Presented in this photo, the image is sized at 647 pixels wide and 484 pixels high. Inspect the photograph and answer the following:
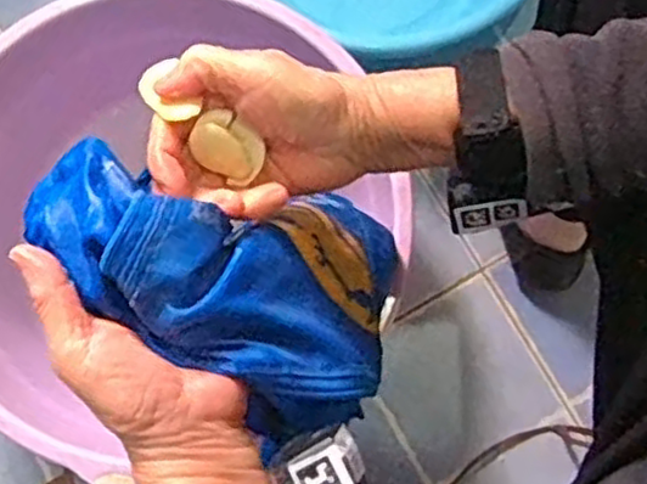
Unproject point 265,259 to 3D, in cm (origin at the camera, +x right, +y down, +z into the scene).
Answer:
(-2.8, 0.8, 39.6)

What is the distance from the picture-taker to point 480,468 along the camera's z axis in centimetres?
76.9

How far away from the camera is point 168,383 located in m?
0.355

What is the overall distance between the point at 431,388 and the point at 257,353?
0.436 meters

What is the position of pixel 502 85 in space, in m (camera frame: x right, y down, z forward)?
(0.081, -0.071, 0.376)

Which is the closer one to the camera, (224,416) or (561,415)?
(224,416)

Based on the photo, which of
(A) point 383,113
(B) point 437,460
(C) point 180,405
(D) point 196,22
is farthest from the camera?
(B) point 437,460

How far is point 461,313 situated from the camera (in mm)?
791

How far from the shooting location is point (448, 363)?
30.88 inches

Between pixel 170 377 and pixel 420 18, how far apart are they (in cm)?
57.3

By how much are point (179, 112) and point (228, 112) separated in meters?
0.025

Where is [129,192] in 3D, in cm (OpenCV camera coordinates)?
(-8.6, -2.2, 36.8)

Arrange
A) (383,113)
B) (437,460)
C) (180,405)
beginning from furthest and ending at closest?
(437,460), (383,113), (180,405)

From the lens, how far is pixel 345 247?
482 mm

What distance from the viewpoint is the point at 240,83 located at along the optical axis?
380 mm

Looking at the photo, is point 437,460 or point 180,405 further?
point 437,460

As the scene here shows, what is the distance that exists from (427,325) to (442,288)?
0.037 m

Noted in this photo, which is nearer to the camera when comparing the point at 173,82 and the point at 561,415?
the point at 173,82

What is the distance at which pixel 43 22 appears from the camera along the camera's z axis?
0.664m

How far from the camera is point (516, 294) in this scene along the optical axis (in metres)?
0.789

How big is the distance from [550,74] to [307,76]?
110mm

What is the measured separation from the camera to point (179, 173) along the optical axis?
1.280ft

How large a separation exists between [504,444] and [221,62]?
523 mm
